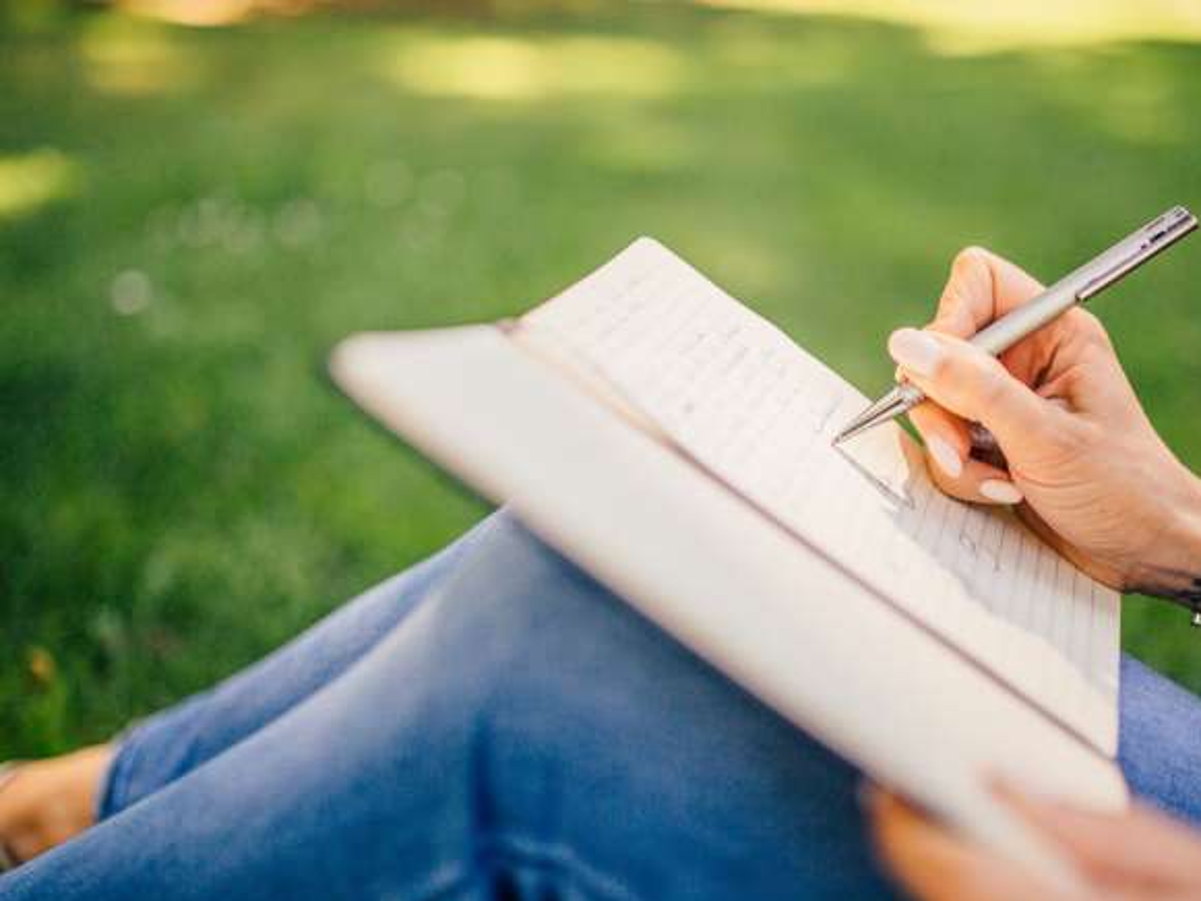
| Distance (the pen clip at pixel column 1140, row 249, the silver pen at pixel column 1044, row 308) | 39 mm |
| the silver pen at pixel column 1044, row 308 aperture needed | 9 mm |
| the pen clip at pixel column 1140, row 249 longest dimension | 45 mm |
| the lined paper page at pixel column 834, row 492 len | 181 mm |
